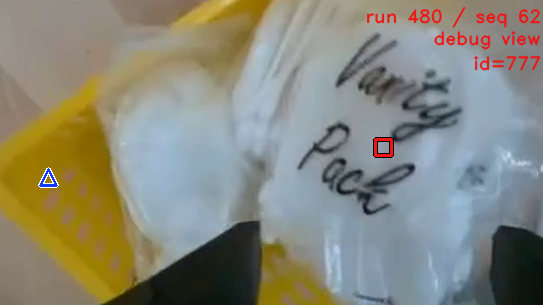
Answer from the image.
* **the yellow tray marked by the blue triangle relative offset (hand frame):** Left 91 millimetres; up 1 millimetre; forward 33 millimetres
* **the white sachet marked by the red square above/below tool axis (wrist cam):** Up 13 millimetres
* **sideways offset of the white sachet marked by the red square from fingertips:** Right 3 millimetres
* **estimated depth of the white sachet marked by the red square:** 127 millimetres
